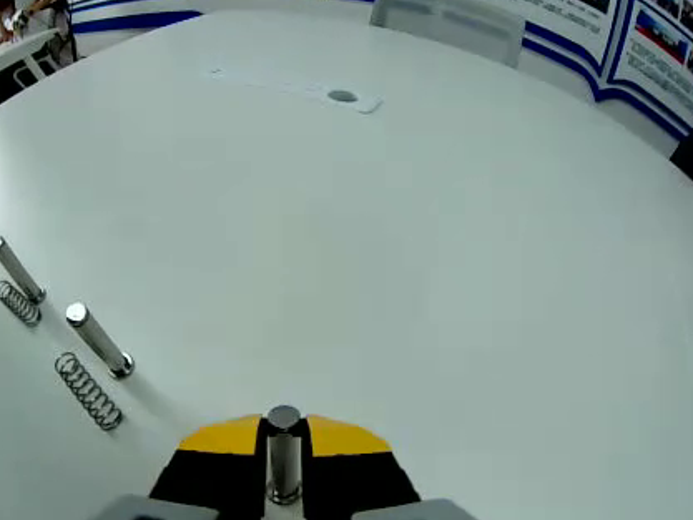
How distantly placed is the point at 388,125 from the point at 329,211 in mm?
175

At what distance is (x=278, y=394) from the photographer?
0.567 ft

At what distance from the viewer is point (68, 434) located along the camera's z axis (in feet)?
0.42

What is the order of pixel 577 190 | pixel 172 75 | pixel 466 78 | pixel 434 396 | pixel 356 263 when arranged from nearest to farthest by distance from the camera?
1. pixel 434 396
2. pixel 356 263
3. pixel 577 190
4. pixel 172 75
5. pixel 466 78

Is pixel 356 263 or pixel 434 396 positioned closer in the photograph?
pixel 434 396

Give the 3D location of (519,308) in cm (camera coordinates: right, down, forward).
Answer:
(12.8, 3.5, 23.4)

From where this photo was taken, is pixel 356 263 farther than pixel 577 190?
No

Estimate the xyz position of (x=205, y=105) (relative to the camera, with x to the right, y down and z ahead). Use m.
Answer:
(-0.168, -0.193, 0.378)

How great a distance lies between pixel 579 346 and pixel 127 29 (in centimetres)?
376.9

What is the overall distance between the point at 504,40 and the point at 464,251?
799 mm

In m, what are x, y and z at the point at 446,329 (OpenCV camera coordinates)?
(0.064, 0.044, 0.215)

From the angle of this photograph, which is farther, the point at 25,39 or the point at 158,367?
the point at 25,39

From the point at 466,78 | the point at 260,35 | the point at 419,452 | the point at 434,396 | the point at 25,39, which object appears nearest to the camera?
the point at 419,452

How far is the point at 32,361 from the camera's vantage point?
147 mm

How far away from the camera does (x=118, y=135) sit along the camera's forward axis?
319 mm

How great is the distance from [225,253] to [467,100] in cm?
45.7

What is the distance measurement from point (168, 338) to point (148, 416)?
0.05m

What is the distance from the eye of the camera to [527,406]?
0.605ft

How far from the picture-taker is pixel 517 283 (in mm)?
250

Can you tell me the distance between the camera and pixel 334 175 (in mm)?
304

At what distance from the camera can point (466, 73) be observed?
61.0 centimetres

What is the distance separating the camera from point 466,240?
27.3 cm

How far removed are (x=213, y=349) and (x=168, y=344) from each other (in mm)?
27
